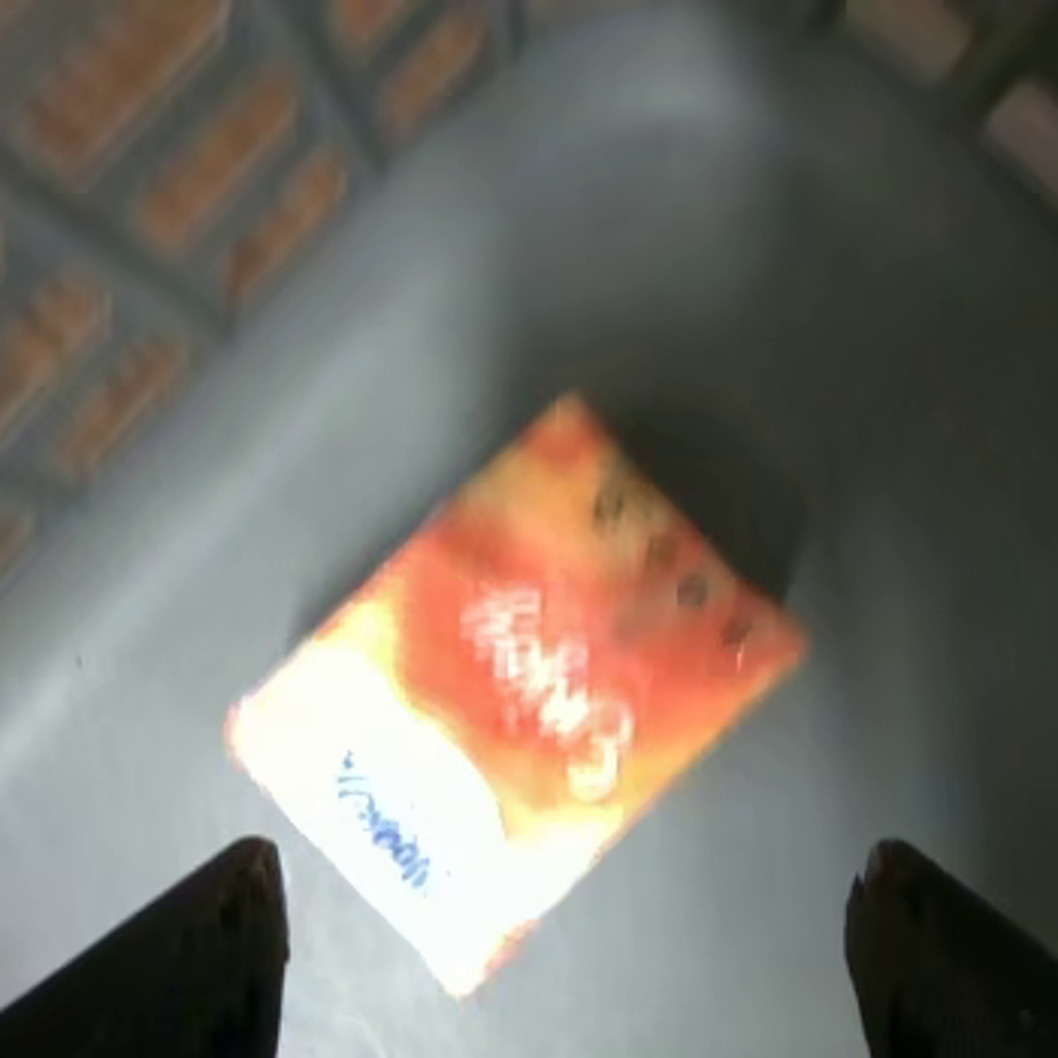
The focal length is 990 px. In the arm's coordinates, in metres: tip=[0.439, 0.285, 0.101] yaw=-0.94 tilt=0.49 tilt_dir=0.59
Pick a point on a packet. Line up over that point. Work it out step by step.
Packet: pixel (545, 654)
Going straight down, the gripper lands at: (549, 793)
Offset right in the image ≈ 0.000 m
Offset up in the image ≈ 0.020 m
Image right, in the arm's axes = (cos(yaw), sin(yaw)) = (cos(-0.94), sin(-0.94)) = (0.590, -0.808)
Image up, in the arm's axes = (-sin(yaw), cos(yaw)) = (0.808, 0.590)
Move = offset right · image right + offset up · image up = 0.000 · (0.590, -0.808) + 0.020 · (0.808, 0.590) = (0.016, 0.012) m
New position = tip + move = (0.439, 0.285) + (0.016, 0.012) = (0.455, 0.297) m
Distance to move = √(0.016² + 0.012²) = 0.02000 m
Lined up to begin with (within 0.02 m)? 0.02000 ≥ 0.02, so no
